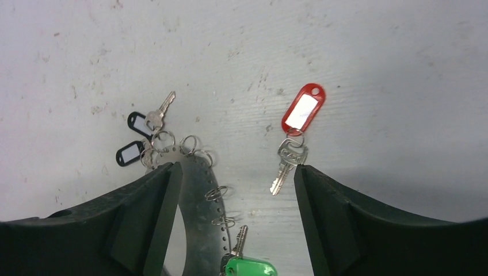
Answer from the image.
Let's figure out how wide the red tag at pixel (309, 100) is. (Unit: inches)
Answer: 0.9 in.
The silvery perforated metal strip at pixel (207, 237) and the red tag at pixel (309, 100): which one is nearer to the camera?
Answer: The red tag.
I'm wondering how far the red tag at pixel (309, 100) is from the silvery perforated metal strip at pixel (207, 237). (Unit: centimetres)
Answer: 16.7 cm.
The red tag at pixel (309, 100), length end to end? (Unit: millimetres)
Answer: 48 mm.
